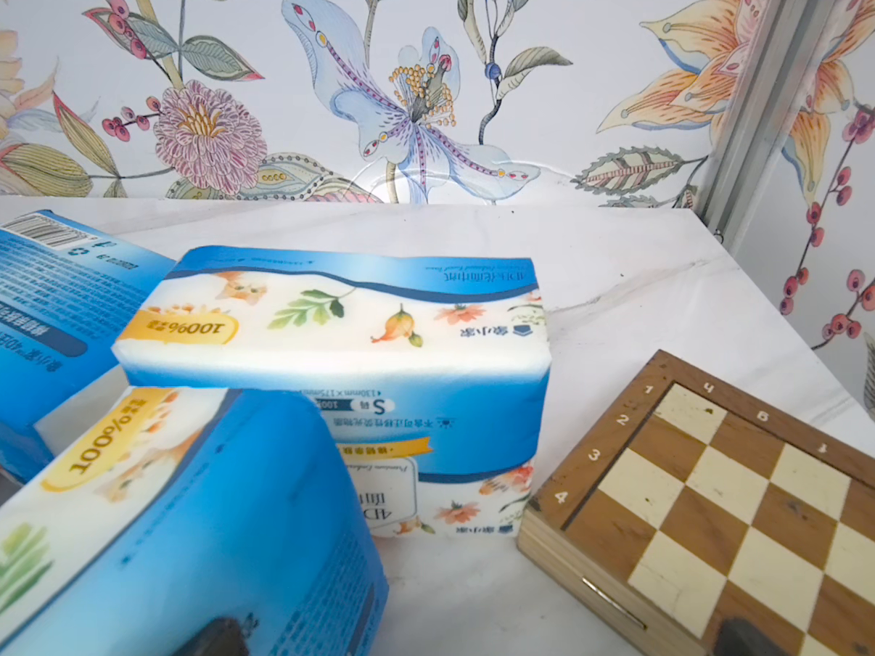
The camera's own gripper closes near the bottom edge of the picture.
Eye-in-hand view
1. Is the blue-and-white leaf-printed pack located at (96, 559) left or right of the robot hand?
Easy: left.
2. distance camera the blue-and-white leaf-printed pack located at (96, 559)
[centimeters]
It's roughly 8.3 centimetres from the lens.
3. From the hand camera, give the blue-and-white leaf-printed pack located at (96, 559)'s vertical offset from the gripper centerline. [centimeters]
You need 2.4 centimetres up.
